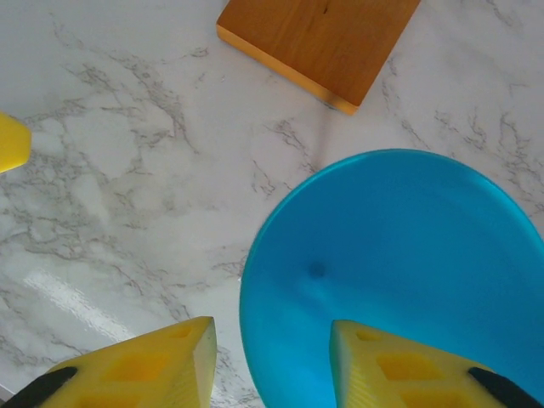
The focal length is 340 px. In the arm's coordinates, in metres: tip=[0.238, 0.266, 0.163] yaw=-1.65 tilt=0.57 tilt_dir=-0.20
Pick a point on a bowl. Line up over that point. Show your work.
Bowl: at (401, 242)
Spot straight below the gripper: (273, 335)
Gap right in the picture ~ 0.039 m
Gap up in the picture ~ 0.026 m
Picture right, in the arm's axes = (cos(yaw), sin(yaw)) = (cos(-1.65), sin(-1.65)) = (-0.079, -0.997)
Picture up, in the arm's axes = (-sin(yaw), cos(yaw)) = (0.997, -0.079)
Move = gap right * picture right + gap up * picture up = 0.039 * (-0.079, -0.997) + 0.026 * (0.997, -0.079) = (0.023, -0.041) m
Target = tip + move = (0.238, 0.266) + (0.023, -0.041) = (0.261, 0.225) m
Length of the move = sqrt(0.023**2 + (-0.041)**2) = 0.047 m
Lined up before the move (within 0.02 m)? 0.047 >= 0.02, so no
